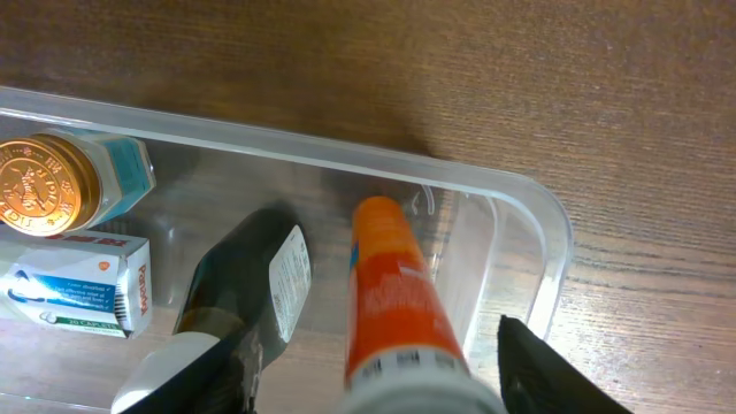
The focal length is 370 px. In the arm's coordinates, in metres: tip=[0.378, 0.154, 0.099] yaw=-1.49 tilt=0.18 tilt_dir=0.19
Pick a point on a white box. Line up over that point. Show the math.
White box: pixel (75, 282)
Going straight down, the gripper lands at: (369, 221)
Offset right in the picture ≈ -0.137 m
Offset up in the picture ≈ -0.021 m
Picture right, in the arm's axes = (cos(yaw), sin(yaw)) = (cos(-1.49), sin(-1.49)) = (0.081, -0.997)
Picture up, in the arm's axes = (-sin(yaw), cos(yaw)) = (0.997, 0.081)
Move = offset right × picture right + offset up × picture up = -0.137 × (0.081, -0.997) + (-0.021) × (0.997, 0.081) = (-0.032, 0.135) m
New position = tip + move = (0.378, 0.154) + (-0.032, 0.135) = (0.346, 0.289) m
Distance to move = √((-0.032)² + 0.135²) = 0.139 m
Lined up before the move (within 0.02 m)? 0.139 ≥ 0.02, so no
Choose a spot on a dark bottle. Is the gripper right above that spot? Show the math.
Dark bottle: pixel (248, 286)
Going straight down, the gripper lands at: (369, 221)
Offset right in the picture ≈ -0.041 m
Offset up in the picture ≈ -0.003 m
Picture right, in the arm's axes = (cos(yaw), sin(yaw)) = (cos(-1.49), sin(-1.49)) = (0.081, -0.997)
Picture up, in the arm's axes = (-sin(yaw), cos(yaw)) = (0.997, 0.081)
Move = offset right × picture right + offset up × picture up = -0.041 × (0.081, -0.997) + (-0.003) × (0.997, 0.081) = (-0.006, 0.041) m
New position = tip + move = (0.378, 0.154) + (-0.006, 0.041) = (0.372, 0.195) m
Distance to move = √((-0.006)² + 0.041²) = 0.041 m
Lined up (within 0.02 m)? 0.041 ≥ 0.02, so no
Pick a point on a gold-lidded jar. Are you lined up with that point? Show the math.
Gold-lidded jar: pixel (47, 183)
Going straight down, the gripper lands at: (369, 221)
Offset right in the picture ≈ -0.122 m
Offset up in the picture ≈ 0.030 m
Picture right, in the arm's axes = (cos(yaw), sin(yaw)) = (cos(-1.49), sin(-1.49)) = (0.081, -0.997)
Picture up, in the arm's axes = (-sin(yaw), cos(yaw)) = (0.997, 0.081)
Move = offset right × picture right + offset up × picture up = -0.122 × (0.081, -0.997) + 0.030 × (0.997, 0.081) = (0.020, 0.124) m
New position = tip + move = (0.378, 0.154) + (0.020, 0.124) = (0.398, 0.278) m
Distance to move = √(0.020² + 0.124²) = 0.126 m
Lined up (within 0.02 m)? 0.126 ≥ 0.02, so no
